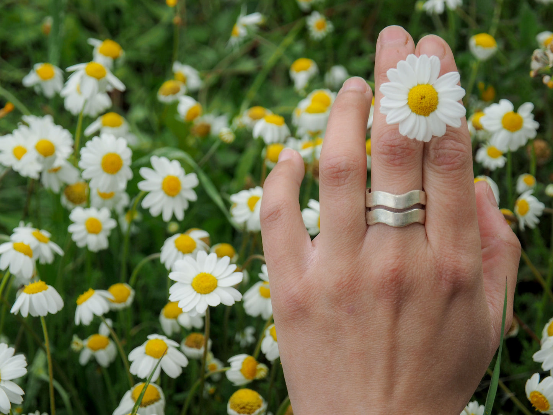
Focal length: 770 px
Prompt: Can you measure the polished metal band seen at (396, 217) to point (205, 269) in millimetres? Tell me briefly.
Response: Approximately 79 mm.

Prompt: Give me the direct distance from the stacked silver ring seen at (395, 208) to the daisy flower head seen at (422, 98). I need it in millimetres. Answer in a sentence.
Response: It's about 39 mm.

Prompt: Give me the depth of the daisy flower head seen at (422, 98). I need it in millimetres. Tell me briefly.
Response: 253 mm or so.

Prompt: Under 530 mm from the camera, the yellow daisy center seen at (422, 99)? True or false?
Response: True.

